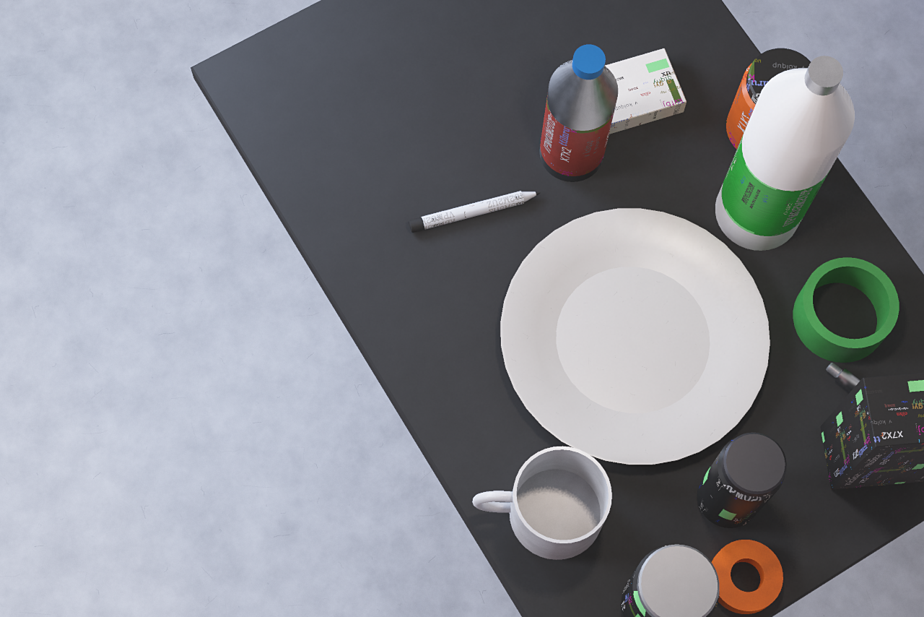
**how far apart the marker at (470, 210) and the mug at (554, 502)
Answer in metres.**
0.31 m

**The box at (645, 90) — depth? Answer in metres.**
1.69 m

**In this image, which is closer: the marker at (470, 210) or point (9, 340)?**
the marker at (470, 210)

